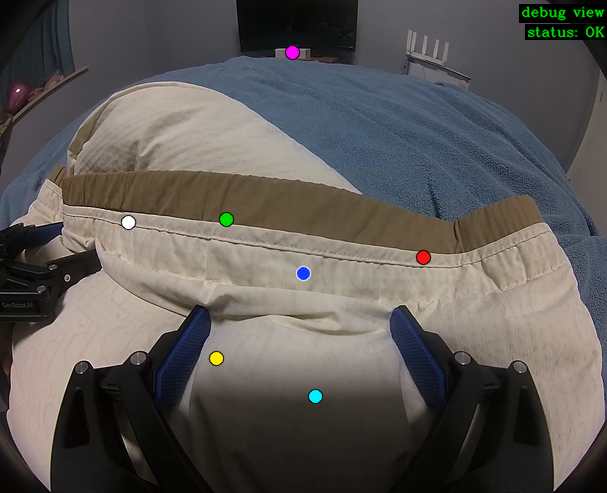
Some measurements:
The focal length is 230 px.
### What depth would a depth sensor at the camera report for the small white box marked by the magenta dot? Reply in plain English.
93.2 centimetres or so.

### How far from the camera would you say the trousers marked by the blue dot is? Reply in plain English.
The depth is 12.1 centimetres.

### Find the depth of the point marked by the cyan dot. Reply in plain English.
8.9 centimetres or so.

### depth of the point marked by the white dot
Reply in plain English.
The point marked by the white dot sits about 12.4 centimetres away.

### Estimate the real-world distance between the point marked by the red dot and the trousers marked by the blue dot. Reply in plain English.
7.3 centimetres

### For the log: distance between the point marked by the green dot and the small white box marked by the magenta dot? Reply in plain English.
Around 130.7 centimetres.

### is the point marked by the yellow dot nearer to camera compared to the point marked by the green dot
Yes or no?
Yes.

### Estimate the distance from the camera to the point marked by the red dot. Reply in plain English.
The depth is 12.9 centimetres.

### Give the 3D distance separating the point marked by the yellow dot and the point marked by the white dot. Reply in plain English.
Somewhere around 10.5 centimetres.

